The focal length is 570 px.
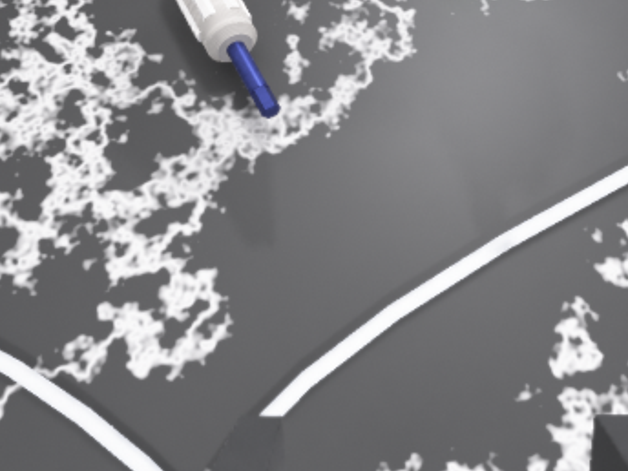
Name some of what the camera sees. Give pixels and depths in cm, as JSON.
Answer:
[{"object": "screwdriver", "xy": [216, 13], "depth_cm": 21.7}]

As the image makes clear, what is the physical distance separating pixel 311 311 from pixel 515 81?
121 millimetres

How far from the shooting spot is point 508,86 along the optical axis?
0.221m

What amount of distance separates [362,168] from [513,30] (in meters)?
0.088

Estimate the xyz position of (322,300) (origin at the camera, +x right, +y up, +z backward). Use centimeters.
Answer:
(0.3, -2.3, -20.2)

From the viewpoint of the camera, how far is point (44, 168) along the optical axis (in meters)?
0.227

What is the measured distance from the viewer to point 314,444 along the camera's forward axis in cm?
18.7

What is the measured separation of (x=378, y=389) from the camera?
191mm

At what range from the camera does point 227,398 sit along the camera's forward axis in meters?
0.194

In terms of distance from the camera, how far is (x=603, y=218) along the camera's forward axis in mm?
201

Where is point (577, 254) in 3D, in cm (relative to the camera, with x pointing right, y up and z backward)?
(9.4, -0.7, -19.8)

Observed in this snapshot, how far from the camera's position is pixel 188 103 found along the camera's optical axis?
0.231 m

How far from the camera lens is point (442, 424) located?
0.185 metres
